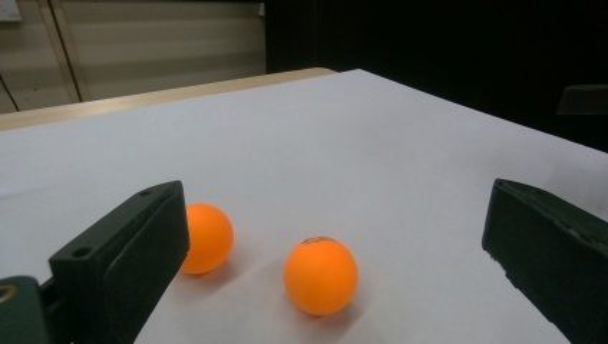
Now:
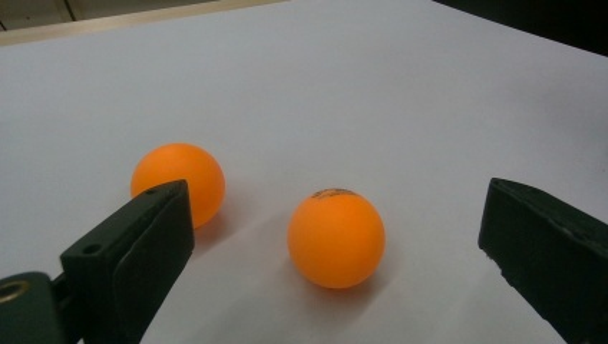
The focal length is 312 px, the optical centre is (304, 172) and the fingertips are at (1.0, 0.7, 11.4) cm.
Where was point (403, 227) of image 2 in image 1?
[375, 269]
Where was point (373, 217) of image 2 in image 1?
[348, 257]
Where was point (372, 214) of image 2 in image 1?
[347, 255]
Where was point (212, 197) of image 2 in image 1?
[223, 246]
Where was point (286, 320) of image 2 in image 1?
[281, 343]
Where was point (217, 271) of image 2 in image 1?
[225, 306]
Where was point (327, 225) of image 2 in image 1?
[314, 263]
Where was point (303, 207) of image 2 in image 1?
[294, 250]
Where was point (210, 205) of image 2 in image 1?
[220, 253]
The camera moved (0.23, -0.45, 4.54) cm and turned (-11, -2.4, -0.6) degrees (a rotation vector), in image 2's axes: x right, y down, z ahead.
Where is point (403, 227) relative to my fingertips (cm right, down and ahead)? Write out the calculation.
Same point in image 1: (375, 269)
Lens distortion: small
Without the rotation = (375, 269) rotated by (11, 2.4, 0.6) degrees = (385, 208)
Shift in y = 208 - 227 = -19 px
Pixels from centre = 208 - 172 = 36 px
Depth = (focal length * move down - pixels from centre * move ahead) / shift = (312 * (-0.45) - 36 * 4.54) / (-19) = (-140.4 - 163.44) / (-19) = -303.84 / (-19) = 16.0 cm
Right of the camera = (x - centre x) * depth / focal length = (403 - 304) * 16.0 / 312 = 5.1 cm
Down from the camera = (y - centre y) * depth / focal length = (227 - 172) * 16.0 / 312 = 2.8 cm
Offset = (right, down, depth) - fingertips = (5.1, 2.8, 16.0) - (1.0, 0.7, 11.4) = (4.1, 2.1, 4.6) cm
Is that point where the fingertips would close? no
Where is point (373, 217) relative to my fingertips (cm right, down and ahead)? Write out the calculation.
Same point in image 1: (348, 257)
Lens distortion: small
Without the rotation = (348, 257) rotated by (11, 2.4, 0.6) degrees = (359, 196)
Shift in y = 196 - 217 = -21 px
Pixels from centre = 196 - 172 = 24 px
Depth = (focal length * move down - pixels from centre * move ahead) / shift = (312 * (-0.45) - 24 * 4.54) / (-21) = (-140.4 - 108.96) / (-21) = -249.36 / (-21) = 11.9 cm
Right of the camera = (x - centre x) * depth / focal length = (373 - 304) * 11.9 / 312 = 2.6 cm
Down from the camera = (y - centre y) * depth / focal length = (217 - 172) * 11.9 / 312 = 1.7 cm
Offset = (right, down, depth) - fingertips = (2.6, 1.7, 11.9) - (1.0, 0.7, 11.4) = (1.6, 1.0, 0.5) cm
Is that point where the fingertips would close? maybe
